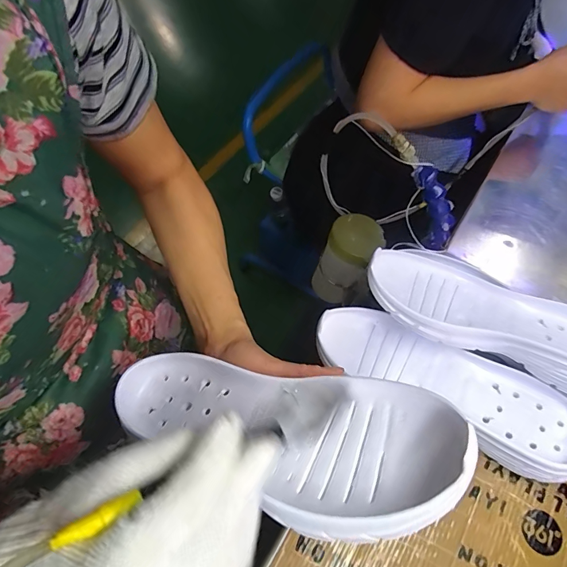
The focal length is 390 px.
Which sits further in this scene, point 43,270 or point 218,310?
point 218,310

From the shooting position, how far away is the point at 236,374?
0.969ft

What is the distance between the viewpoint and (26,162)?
0.602 ft

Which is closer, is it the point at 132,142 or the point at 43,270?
the point at 43,270

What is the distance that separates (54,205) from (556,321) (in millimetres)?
447

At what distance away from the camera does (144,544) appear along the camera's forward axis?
0.164 metres

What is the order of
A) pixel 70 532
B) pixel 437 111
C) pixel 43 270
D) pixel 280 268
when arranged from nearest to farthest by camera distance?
pixel 70 532
pixel 43 270
pixel 437 111
pixel 280 268

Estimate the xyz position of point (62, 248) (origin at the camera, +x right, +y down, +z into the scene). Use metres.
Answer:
(-0.132, -0.021, 0.232)

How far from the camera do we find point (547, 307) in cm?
39.7

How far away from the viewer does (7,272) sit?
0.675 feet

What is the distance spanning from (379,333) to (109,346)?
271mm

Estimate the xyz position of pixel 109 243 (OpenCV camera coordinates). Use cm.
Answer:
(-16.7, -3.8, 37.2)

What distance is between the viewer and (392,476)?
8.74 inches

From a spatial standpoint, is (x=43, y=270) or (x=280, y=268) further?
(x=280, y=268)

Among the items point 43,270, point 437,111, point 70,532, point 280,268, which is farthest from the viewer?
point 280,268

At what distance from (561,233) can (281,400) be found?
0.463 m

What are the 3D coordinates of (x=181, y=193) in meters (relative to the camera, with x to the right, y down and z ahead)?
(-0.106, -0.093, 0.403)

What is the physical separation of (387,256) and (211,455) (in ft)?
0.950

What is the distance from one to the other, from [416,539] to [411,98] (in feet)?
1.686

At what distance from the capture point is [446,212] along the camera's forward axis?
1.392ft

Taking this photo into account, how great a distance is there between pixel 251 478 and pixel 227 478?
0.54 inches

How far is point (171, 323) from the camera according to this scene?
1.451 ft

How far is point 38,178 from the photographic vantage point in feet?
0.637
